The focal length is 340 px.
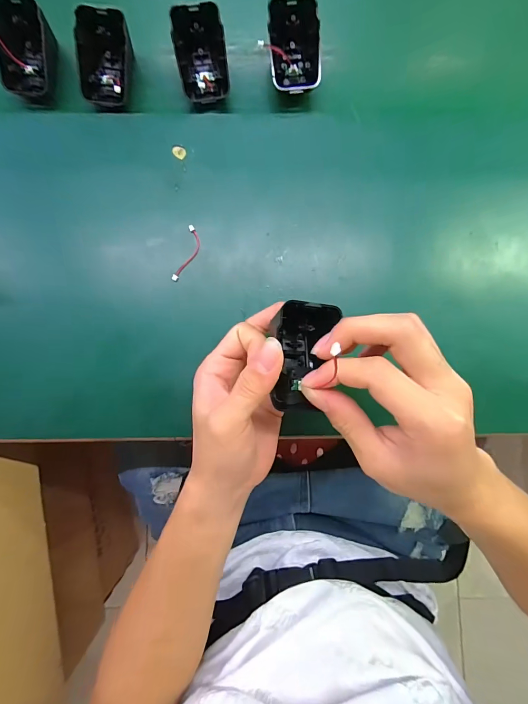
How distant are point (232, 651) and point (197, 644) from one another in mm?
36

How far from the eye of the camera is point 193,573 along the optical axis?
10.21 inches

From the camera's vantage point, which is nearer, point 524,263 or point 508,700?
point 524,263

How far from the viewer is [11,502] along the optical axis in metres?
0.346

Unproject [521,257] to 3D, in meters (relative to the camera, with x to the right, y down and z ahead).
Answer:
(0.237, -0.086, 0.309)

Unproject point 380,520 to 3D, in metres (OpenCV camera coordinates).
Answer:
(0.130, 0.188, 0.373)

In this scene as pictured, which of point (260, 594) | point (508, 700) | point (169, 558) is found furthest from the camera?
point (508, 700)

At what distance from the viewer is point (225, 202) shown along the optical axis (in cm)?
30.8

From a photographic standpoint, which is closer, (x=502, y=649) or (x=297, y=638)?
(x=297, y=638)

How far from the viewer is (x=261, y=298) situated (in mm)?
302

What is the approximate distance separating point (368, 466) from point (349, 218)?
0.223m

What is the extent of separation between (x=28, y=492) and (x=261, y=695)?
29.4 centimetres

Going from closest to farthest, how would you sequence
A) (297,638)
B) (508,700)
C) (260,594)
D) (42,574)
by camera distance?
(297,638) < (260,594) < (42,574) < (508,700)

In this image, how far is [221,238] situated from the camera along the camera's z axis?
1.006 feet

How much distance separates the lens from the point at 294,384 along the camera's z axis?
0.208 metres

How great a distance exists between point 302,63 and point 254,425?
0.334 m

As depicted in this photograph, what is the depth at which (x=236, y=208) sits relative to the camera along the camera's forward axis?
309 mm

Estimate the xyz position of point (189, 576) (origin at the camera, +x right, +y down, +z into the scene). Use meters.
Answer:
(-0.058, 0.174, 0.260)

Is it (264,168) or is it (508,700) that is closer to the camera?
(264,168)

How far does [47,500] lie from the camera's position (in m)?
0.388

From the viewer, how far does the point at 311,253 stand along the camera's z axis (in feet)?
0.999

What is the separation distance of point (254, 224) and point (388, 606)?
376 millimetres

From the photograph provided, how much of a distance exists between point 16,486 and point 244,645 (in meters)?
0.274
